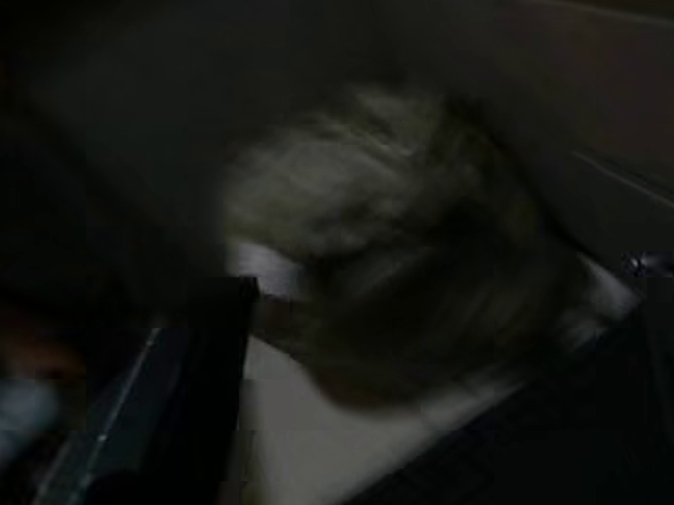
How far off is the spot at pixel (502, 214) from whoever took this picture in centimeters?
102.0cm
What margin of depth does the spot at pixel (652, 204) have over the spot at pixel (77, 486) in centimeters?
64.1cm
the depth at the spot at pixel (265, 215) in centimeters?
94.9cm
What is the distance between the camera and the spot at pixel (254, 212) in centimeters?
97.4cm
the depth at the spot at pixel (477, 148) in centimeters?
97.9cm
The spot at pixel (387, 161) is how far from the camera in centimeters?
94.4cm
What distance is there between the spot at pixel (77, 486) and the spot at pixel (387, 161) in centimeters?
89.7cm
